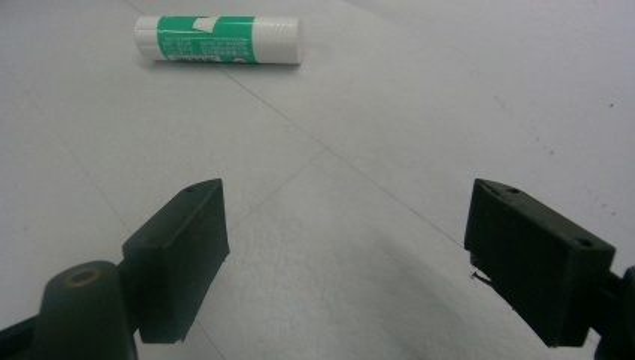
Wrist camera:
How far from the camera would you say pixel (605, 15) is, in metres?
0.21 m
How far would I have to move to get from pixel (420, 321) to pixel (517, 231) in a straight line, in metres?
0.06 m
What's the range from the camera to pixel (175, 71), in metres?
0.20 m
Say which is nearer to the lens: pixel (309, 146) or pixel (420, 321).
pixel (420, 321)
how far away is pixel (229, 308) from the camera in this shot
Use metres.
0.13 m
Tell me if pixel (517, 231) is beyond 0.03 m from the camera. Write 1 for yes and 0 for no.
1
